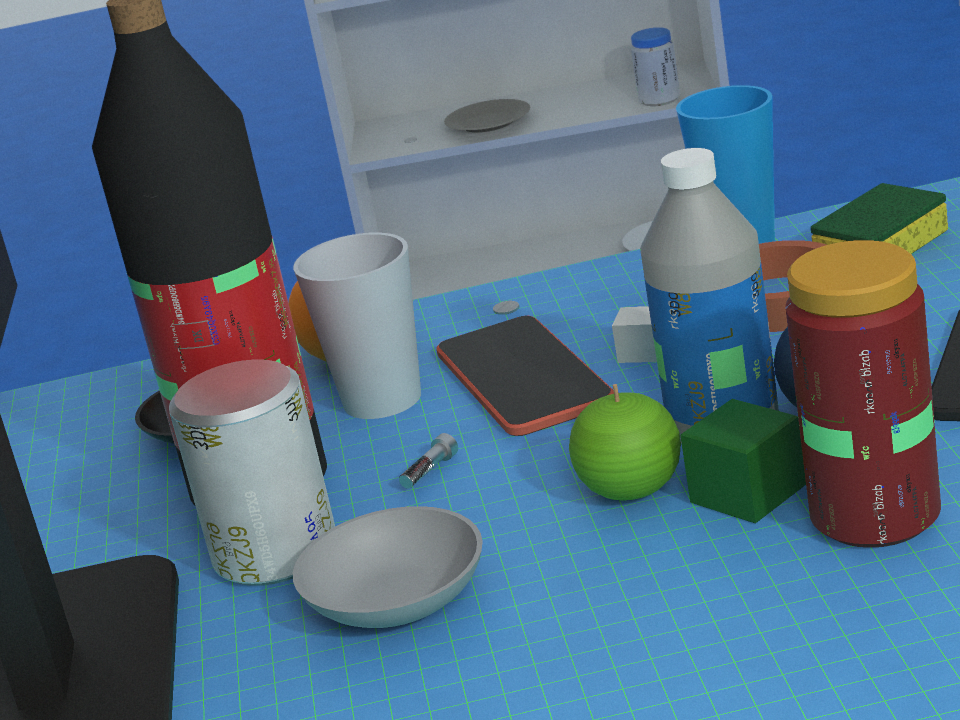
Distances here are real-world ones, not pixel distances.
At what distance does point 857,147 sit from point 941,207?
2.228 meters

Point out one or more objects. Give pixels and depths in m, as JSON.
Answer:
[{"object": "can", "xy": [251, 468], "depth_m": 1.029}, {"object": "block", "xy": [634, 335], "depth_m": 1.226}]

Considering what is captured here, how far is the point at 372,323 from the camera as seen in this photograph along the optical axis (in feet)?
3.909

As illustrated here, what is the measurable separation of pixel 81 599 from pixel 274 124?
10.714 ft

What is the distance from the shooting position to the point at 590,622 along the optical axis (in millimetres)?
975

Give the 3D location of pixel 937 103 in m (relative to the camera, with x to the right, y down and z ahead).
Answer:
(0.881, -0.494, 3.631)

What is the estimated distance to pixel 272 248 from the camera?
3.646 ft

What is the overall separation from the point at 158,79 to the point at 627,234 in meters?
2.238

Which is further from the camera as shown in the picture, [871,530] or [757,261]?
[757,261]

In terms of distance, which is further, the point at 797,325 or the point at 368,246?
the point at 368,246

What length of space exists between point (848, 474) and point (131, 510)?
1.497 feet

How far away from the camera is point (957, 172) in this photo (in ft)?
10.847

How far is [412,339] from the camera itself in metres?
1.221

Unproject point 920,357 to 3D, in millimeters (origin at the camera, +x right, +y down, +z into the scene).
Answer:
(222, -1, 950)

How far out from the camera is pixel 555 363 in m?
1.236

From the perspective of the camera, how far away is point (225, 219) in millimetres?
1070

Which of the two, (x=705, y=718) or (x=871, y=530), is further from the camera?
(x=871, y=530)

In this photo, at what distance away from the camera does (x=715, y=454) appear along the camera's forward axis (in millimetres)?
1030
